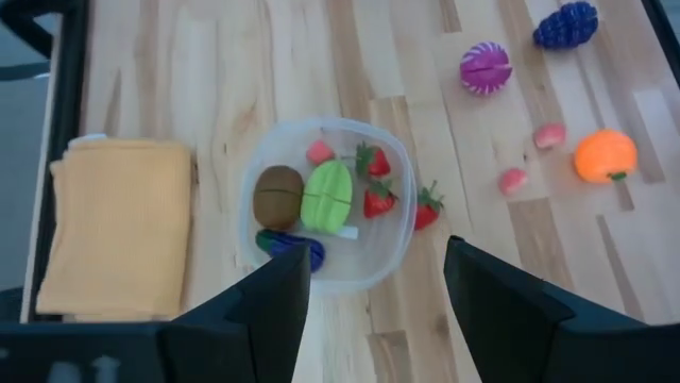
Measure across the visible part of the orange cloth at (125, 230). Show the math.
Real size ~ 13.5 cm
Edge pixels: (56, 224), (187, 237)
Apparent size = sqrt((187 - 56)**2 + (237 - 224)**2) = 132 px
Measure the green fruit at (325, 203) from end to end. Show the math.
Real size ~ 7.2 cm
Edge pixels: (321, 231), (333, 161)
Apparent size = sqrt((333 - 321)**2 + (231 - 161)**2) = 71 px
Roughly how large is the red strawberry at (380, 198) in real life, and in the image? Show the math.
Real size ~ 3.2 cm
Edge pixels: (380, 183), (380, 214)
Apparent size = 214 - 183 = 31 px
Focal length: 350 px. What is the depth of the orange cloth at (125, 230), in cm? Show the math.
Distance from the camera = focal length * real size / apparent size = 350 * 13.5 / 132 = 35.8 cm
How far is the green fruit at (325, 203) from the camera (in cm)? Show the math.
Distance from the camera = focal length * real size / apparent size = 350 * 7.2 / 71 = 35.5 cm
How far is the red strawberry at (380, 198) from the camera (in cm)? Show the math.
Distance from the camera = focal length * real size / apparent size = 350 * 3.2 / 31 = 36.1 cm
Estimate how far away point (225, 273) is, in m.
0.37
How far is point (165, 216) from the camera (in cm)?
36.4
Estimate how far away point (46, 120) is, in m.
0.41
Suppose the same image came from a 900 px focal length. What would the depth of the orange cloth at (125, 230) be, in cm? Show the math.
Distance from the camera = focal length * real size / apparent size = 900 * 13.5 / 132 = 92.0 cm
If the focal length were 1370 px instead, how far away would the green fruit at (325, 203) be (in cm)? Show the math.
Distance from the camera = focal length * real size / apparent size = 1370 * 7.2 / 71 = 138.9 cm
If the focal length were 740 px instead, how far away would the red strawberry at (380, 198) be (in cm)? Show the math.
Distance from the camera = focal length * real size / apparent size = 740 * 3.2 / 31 = 76.4 cm
